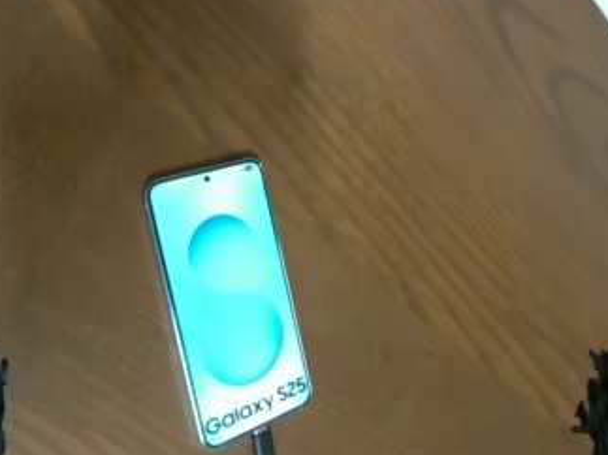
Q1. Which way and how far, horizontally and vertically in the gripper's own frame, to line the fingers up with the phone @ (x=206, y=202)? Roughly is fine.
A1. 5 cm left, 9 cm down

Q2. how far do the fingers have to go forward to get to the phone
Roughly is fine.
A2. 22 cm

